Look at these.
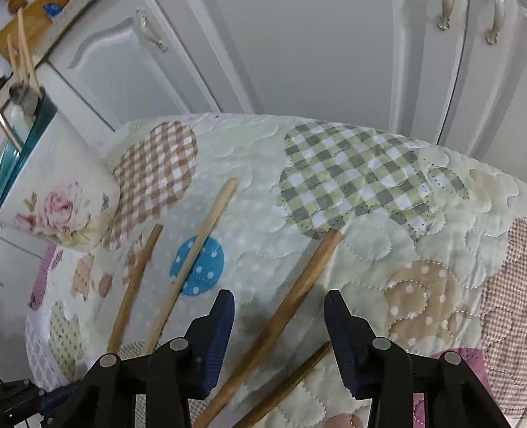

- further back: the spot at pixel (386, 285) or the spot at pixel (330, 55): spot at pixel (330, 55)
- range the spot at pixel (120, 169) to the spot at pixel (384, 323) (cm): 28
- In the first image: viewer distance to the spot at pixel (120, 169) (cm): 24
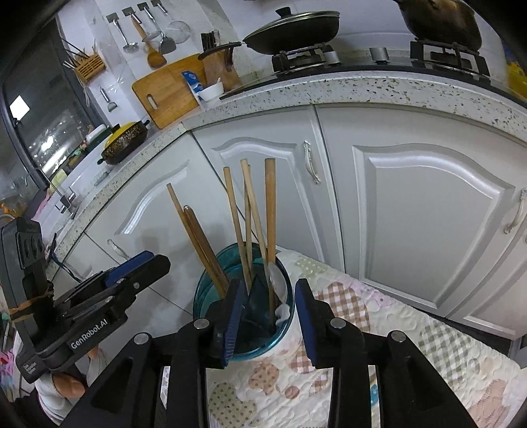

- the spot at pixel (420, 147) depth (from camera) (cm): 23
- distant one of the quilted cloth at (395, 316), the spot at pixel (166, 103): spot at pixel (166, 103)
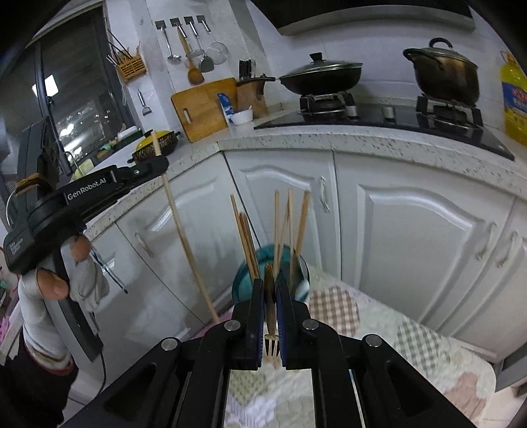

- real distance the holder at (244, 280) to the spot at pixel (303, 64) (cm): 104
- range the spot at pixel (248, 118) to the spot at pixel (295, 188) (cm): 51
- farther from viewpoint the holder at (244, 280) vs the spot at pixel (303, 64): spot at pixel (303, 64)
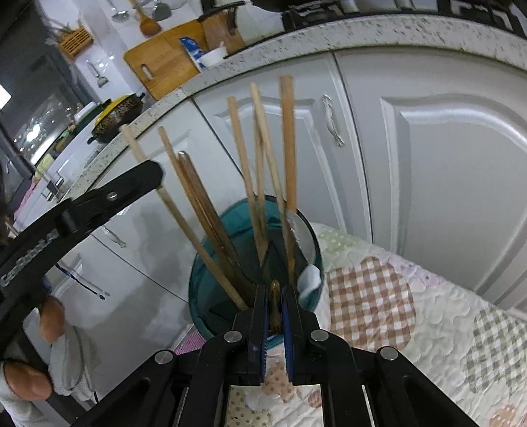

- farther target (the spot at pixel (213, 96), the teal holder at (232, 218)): spot at pixel (213, 96)
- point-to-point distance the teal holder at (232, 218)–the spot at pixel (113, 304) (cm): 60
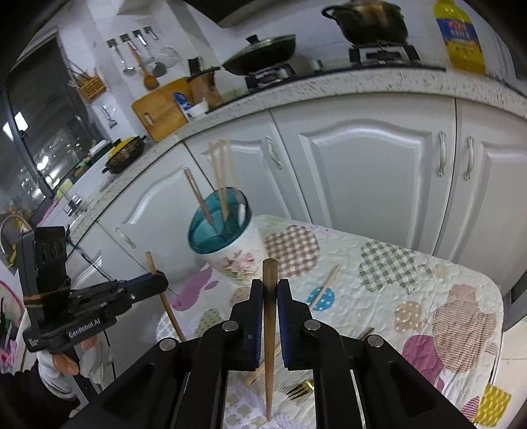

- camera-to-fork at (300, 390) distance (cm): 20
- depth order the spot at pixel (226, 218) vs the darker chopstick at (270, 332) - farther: spot at pixel (226, 218)
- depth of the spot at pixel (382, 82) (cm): 24
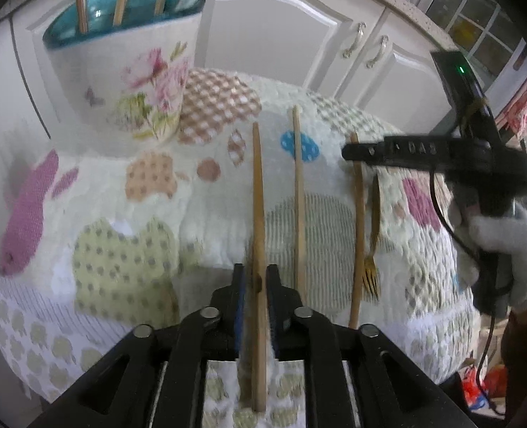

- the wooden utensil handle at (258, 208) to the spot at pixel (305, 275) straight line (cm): 6
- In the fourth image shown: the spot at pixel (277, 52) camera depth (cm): 29
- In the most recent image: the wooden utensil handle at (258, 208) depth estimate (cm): 16
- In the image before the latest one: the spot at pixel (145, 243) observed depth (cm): 68
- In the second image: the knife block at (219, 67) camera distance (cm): 64
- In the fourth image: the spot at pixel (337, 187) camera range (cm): 51
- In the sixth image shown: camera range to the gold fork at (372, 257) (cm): 17
